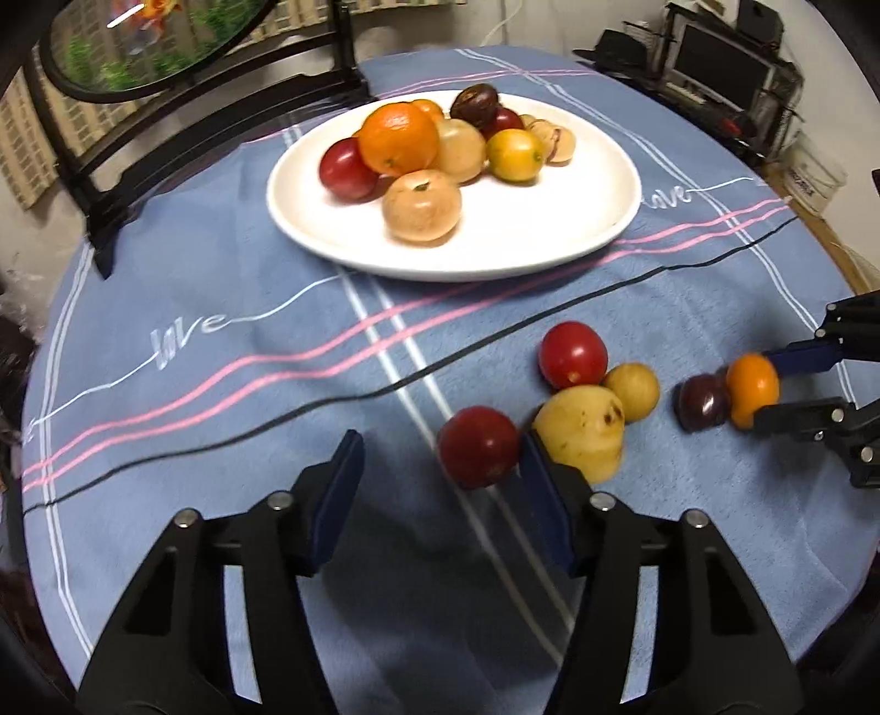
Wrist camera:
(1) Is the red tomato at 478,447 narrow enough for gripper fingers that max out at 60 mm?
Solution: yes
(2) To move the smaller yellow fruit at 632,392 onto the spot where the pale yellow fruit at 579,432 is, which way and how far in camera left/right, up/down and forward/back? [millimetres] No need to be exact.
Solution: left by 33, down by 10 and back by 20
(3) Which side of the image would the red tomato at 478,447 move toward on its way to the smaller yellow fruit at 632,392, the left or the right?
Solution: right
